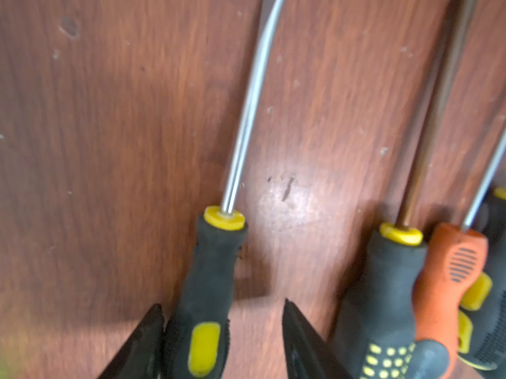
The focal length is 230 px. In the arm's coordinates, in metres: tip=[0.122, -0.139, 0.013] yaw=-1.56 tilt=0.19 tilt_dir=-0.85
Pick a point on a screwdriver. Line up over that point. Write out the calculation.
Screwdriver: pixel (197, 334)
Where the gripper would land: (223, 312)
Error right in the picture ≈ -0.011 m
Error up in the picture ≈ 0.009 m (as if seen from straight overhead; perspective puts the point's pixel below the landing spot)
Picture right, in the arm's axes = (cos(yaw), sin(yaw)) = (cos(-1.56), sin(-1.56)) = (0.011, -1.000)
Picture up, in the arm's axes = (-sin(yaw), cos(yaw)) = (1.000, 0.011)
Move = error right × picture right + error up × picture up = -0.011 × (0.011, -1.000) + 0.009 × (1.000, 0.011) = (0.009, 0.011) m
Target = tip + move = (0.122, -0.139) + (0.009, 0.011) = (0.131, -0.128) m
Length of the move = √(0.009² + 0.011²) = 0.014 m
Lined up to begin with (within 0.02 m)? 0.014 < 0.02, so yes
